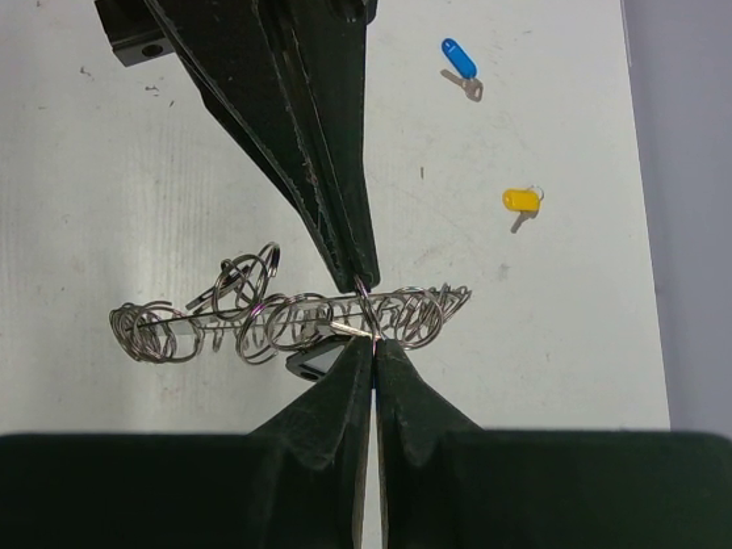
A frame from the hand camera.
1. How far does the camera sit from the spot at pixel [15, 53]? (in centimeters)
Depth: 34.3 centimeters.
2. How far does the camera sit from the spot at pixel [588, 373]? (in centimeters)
Depth: 55.3 centimeters.
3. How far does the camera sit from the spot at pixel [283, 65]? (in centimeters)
Depth: 11.1 centimeters.
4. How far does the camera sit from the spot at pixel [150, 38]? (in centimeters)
Depth: 14.9 centimeters.
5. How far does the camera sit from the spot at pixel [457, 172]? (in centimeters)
Depth: 51.0 centimeters.
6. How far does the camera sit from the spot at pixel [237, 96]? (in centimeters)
Depth: 11.0 centimeters.
